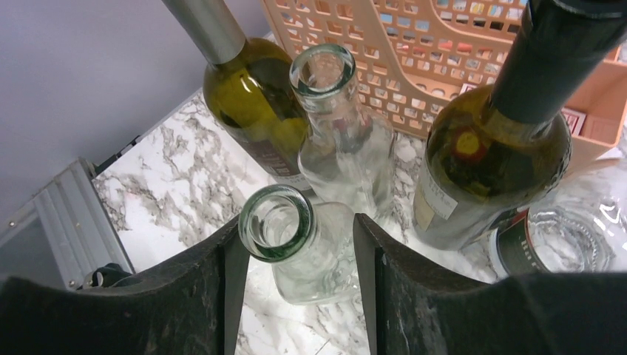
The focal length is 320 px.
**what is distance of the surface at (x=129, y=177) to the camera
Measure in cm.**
47.0

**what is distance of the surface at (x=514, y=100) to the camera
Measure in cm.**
12.6

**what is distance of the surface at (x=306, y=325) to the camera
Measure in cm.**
34.6

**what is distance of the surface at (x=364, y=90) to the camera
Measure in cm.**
35.7

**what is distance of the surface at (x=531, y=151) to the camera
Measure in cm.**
14.9

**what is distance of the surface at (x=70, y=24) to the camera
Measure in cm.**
36.6

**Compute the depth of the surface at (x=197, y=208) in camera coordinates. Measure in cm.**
42.5

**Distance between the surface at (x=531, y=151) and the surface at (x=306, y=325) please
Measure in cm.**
28.2

